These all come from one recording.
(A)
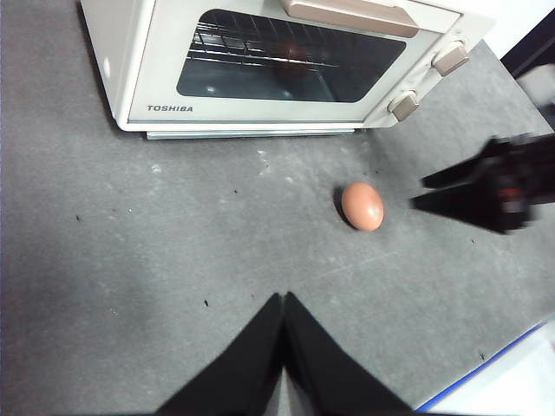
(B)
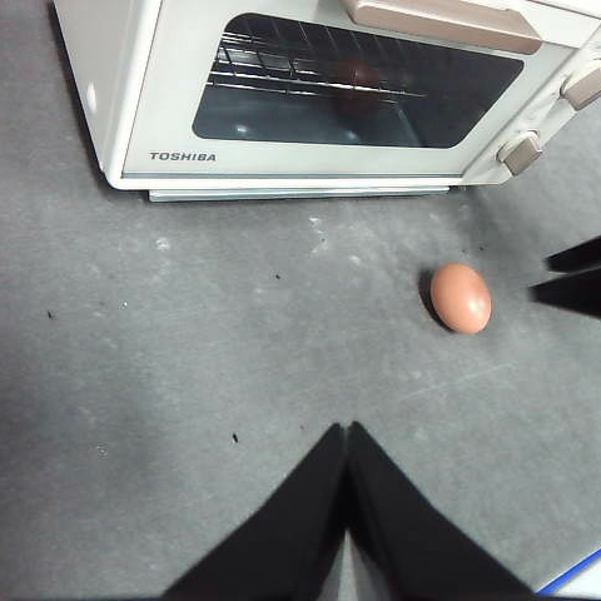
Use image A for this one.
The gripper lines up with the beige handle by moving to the right.
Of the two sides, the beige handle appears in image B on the right.
